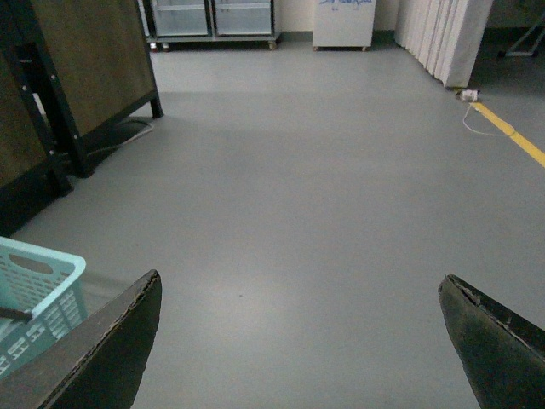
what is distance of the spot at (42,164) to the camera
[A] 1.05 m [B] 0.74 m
[A]
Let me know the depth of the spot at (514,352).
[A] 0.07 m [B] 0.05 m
[A]
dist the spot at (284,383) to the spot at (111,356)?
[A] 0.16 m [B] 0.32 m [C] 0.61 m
[C]
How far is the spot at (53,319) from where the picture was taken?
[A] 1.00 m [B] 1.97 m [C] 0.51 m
[C]
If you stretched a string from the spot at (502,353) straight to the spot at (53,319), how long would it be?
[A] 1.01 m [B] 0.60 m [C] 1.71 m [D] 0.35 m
[B]
